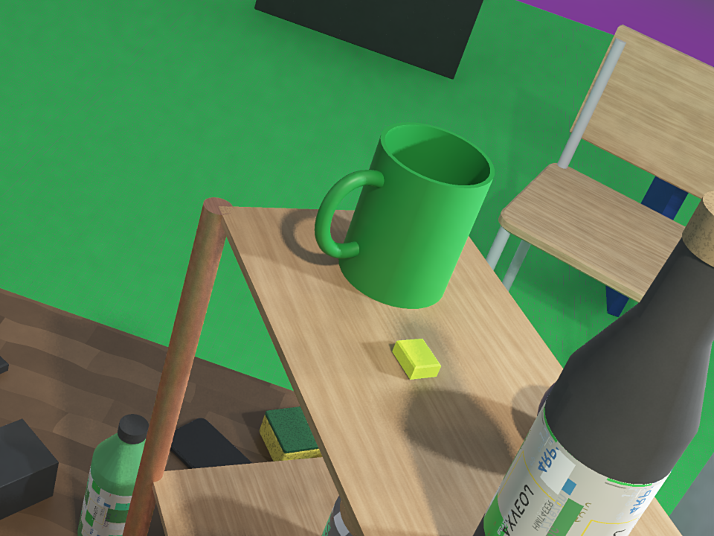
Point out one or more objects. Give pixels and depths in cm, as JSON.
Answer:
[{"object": "mug", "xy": [408, 214], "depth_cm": 63.2}, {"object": "bottle", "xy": [113, 479], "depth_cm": 104.3}]

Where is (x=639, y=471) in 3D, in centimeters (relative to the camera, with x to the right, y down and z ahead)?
(11.5, 8.3, 41.6)

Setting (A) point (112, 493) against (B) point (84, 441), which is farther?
(B) point (84, 441)

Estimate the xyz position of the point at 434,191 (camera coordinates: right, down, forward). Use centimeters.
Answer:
(4.7, -4.6, 62.0)

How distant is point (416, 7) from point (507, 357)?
3.470 meters

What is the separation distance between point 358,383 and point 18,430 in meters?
0.672

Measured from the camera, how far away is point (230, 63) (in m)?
3.627

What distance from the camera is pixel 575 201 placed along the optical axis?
250.8cm

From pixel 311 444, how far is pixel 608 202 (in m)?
1.496

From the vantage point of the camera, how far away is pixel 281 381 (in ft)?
7.780

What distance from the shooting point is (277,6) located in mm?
4058

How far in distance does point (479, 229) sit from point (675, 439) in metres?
2.807

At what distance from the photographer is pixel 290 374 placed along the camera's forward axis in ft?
1.944

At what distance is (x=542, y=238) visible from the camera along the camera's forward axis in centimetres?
231.5

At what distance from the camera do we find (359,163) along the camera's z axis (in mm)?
3317

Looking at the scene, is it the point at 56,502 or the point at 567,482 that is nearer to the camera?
the point at 567,482

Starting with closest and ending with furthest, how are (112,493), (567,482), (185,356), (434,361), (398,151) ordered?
(567,482)
(434,361)
(398,151)
(185,356)
(112,493)

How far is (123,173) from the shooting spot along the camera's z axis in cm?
287.2
